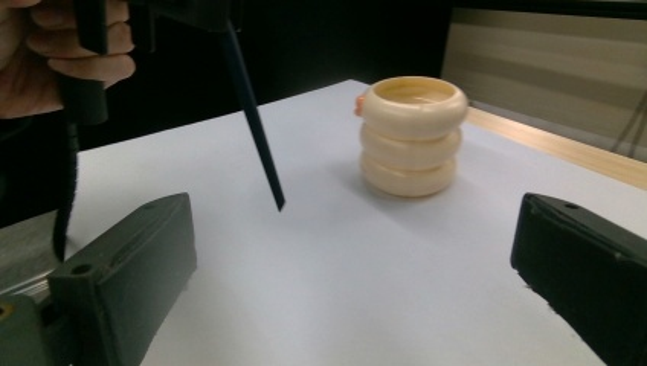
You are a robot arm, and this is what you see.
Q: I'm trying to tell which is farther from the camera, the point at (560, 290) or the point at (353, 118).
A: the point at (353, 118)
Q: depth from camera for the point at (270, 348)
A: around 22 cm
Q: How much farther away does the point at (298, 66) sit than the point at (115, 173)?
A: around 61 cm
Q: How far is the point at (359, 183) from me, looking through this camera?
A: around 37 cm
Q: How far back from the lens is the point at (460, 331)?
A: around 22 cm
